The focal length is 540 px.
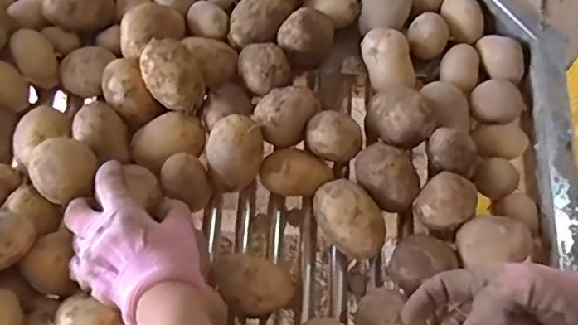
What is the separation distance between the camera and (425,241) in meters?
0.458

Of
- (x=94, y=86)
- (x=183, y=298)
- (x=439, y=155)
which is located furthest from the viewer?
(x=94, y=86)

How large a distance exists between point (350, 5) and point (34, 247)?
0.378 meters

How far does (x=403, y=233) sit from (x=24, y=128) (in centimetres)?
36.0

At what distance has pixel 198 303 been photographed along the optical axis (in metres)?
0.377

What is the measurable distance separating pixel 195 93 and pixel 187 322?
23.6cm

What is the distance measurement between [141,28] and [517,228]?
1.283 feet

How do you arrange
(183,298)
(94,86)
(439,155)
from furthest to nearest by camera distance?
(94,86) → (439,155) → (183,298)

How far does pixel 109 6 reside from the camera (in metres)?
0.567

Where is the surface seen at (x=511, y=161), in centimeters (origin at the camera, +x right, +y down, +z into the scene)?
(21.5, 0.0, 51.3)

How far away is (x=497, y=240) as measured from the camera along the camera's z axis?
1.460ft

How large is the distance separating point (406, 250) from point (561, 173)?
157 mm

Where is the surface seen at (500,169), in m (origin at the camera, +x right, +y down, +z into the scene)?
(0.199, 0.008, 0.498)

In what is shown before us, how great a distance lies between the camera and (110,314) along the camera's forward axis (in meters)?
0.404

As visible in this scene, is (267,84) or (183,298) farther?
(267,84)

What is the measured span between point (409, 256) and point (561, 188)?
5.86 inches

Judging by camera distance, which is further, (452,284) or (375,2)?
(375,2)

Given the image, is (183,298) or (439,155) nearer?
(183,298)

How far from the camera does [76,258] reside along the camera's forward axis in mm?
417

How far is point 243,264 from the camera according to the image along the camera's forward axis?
452 millimetres

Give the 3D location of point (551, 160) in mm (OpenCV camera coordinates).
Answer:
(236, -1, 476)

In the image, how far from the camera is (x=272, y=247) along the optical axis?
0.504 meters

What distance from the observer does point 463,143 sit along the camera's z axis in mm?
484
